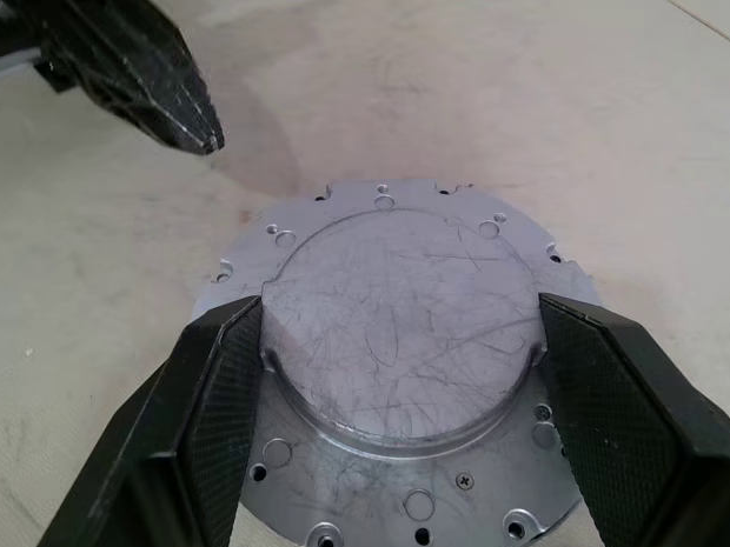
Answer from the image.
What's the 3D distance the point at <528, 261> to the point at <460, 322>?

1.1 inches

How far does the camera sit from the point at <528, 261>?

4.4 inches

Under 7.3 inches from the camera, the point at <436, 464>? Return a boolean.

True

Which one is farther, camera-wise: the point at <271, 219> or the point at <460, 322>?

The point at <271, 219>

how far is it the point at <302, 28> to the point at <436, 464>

9.2 inches

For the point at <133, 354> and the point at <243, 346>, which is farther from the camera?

The point at <133, 354>

